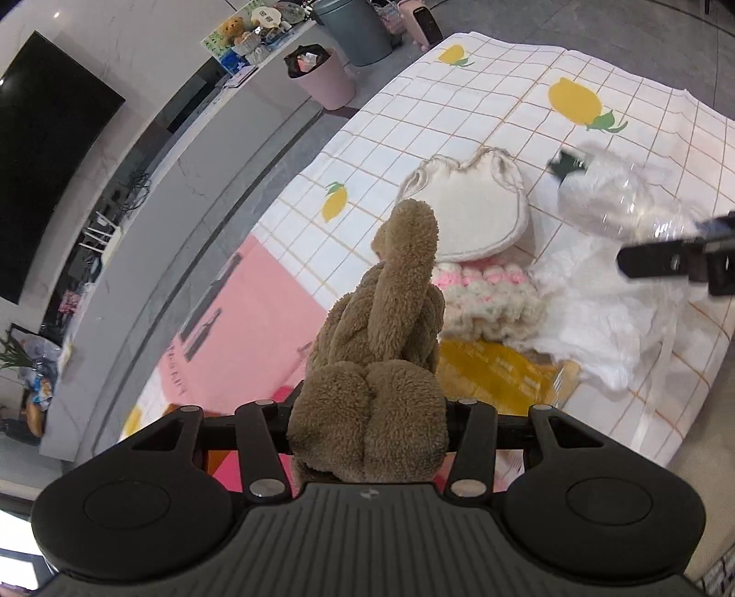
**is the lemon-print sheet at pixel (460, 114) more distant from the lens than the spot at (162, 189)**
no

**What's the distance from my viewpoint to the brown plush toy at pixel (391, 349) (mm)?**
119 mm

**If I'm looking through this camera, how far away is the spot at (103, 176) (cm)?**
120.9 cm

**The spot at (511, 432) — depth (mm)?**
88 mm

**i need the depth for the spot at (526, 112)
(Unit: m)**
0.331 m

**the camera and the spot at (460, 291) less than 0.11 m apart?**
no

